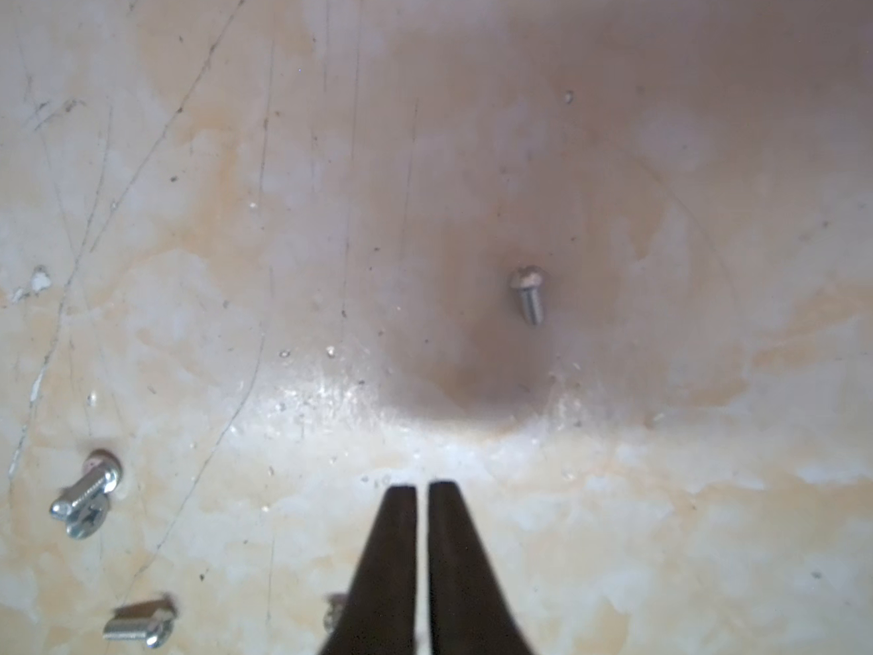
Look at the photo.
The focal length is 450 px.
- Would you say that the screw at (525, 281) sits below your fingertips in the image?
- no
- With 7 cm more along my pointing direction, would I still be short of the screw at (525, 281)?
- no
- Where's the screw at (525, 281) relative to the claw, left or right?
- right
